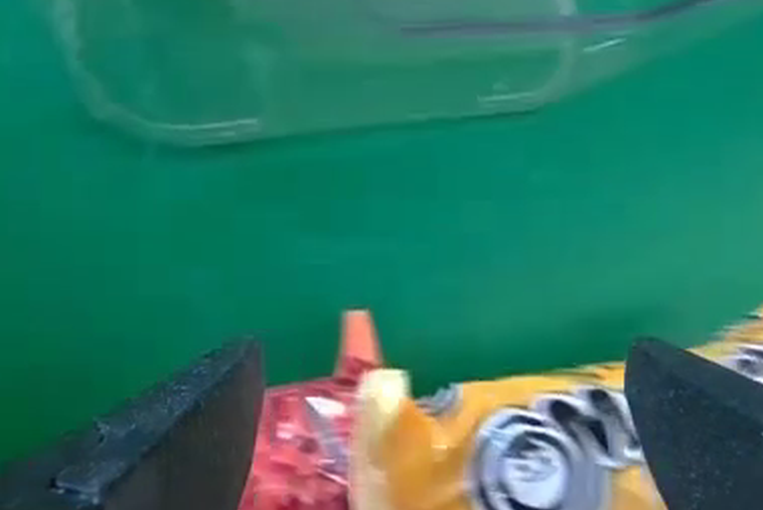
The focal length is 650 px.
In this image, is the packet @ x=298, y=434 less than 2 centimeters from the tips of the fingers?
no
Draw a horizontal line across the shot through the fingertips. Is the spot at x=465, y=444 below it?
yes
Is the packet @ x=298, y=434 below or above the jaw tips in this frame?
below
